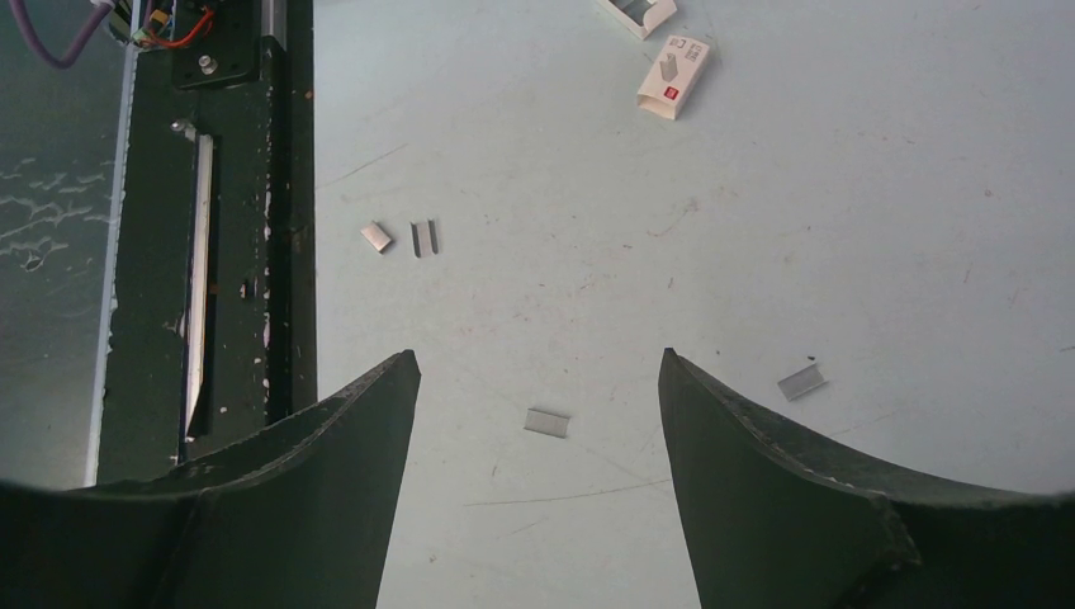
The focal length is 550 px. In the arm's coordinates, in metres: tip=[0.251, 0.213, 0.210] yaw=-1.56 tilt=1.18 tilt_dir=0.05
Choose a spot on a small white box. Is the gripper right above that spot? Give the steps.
Small white box: at (666, 88)
Spot straight below the gripper: (569, 422)
Error right in the picture ≈ 0.071 m
Error up in the picture ≈ 0.222 m
Picture right, in the arm's axes = (cos(yaw), sin(yaw)) = (cos(-1.56), sin(-1.56)) = (0.011, -1.000)
Picture up, in the arm's axes = (-sin(yaw), cos(yaw)) = (1.000, 0.011)
Move = error right × picture right + error up × picture up = 0.071 × (0.011, -1.000) + 0.222 × (1.000, 0.011) = (0.223, -0.069) m
Goal = tip + move = (0.251, 0.213) + (0.223, -0.069) = (0.474, 0.144) m
Distance to move = √(0.223² + (-0.069)²) = 0.233 m
Lined up (within 0.02 m)? 0.233 ≥ 0.02, so no
